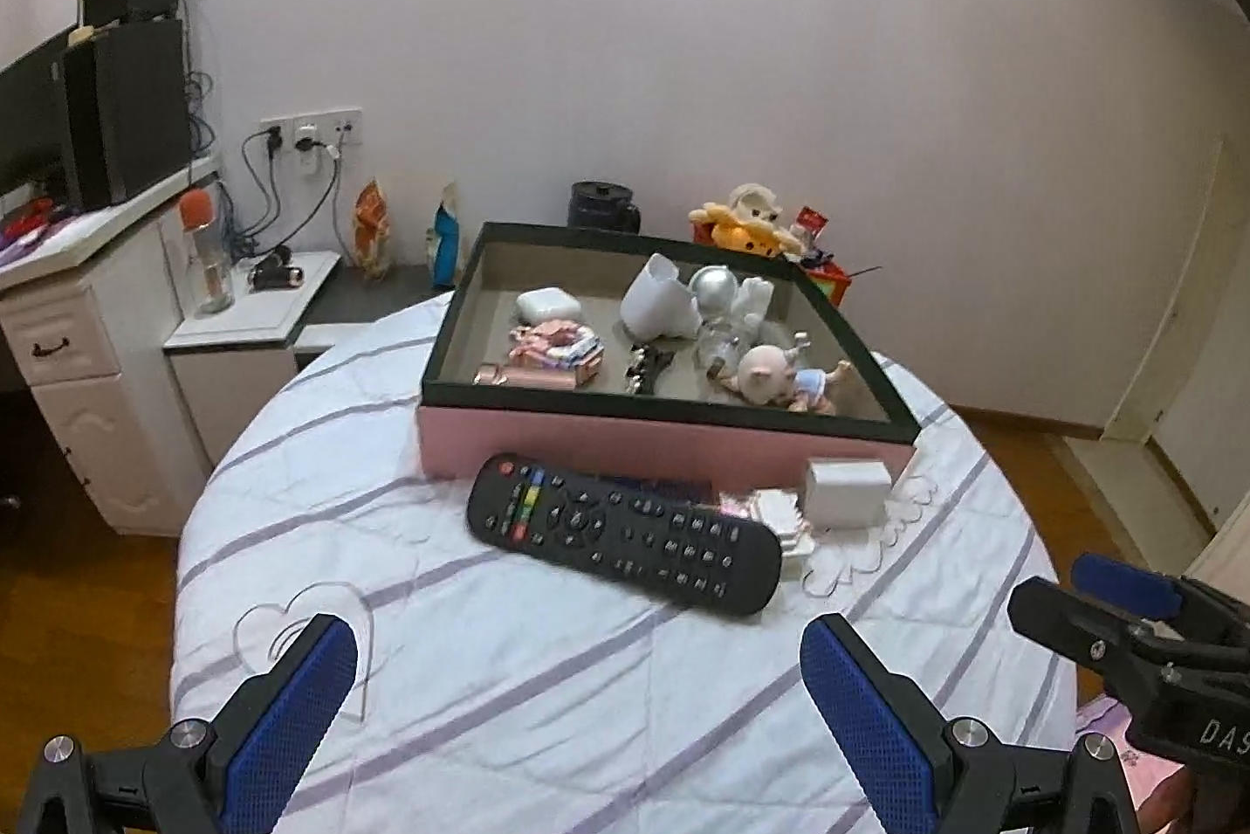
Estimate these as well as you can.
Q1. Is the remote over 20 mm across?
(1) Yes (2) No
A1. 1

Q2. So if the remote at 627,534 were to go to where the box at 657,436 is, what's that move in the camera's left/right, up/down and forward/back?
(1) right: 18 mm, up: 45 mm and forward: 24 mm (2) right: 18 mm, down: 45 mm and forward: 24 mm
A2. 1

